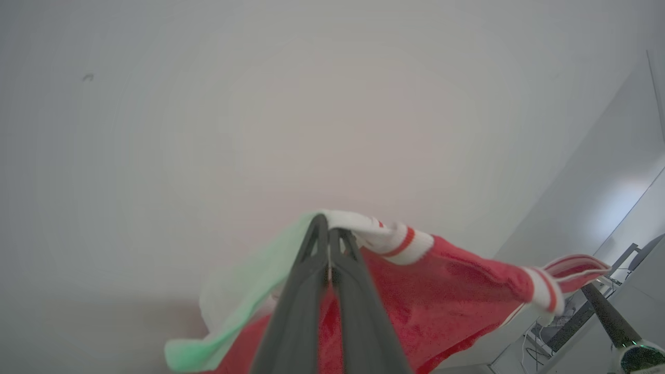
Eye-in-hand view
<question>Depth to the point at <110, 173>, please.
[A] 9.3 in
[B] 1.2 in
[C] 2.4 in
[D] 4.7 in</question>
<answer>A</answer>
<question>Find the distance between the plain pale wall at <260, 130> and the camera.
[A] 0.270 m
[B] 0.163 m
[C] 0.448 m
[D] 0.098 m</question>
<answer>A</answer>
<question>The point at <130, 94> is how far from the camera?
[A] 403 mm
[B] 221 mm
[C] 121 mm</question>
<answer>B</answer>
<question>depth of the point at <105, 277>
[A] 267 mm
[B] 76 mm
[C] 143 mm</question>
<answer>A</answer>
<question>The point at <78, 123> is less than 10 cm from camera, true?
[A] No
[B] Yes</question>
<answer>A</answer>
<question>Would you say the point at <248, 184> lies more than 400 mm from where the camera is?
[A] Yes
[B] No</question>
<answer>B</answer>
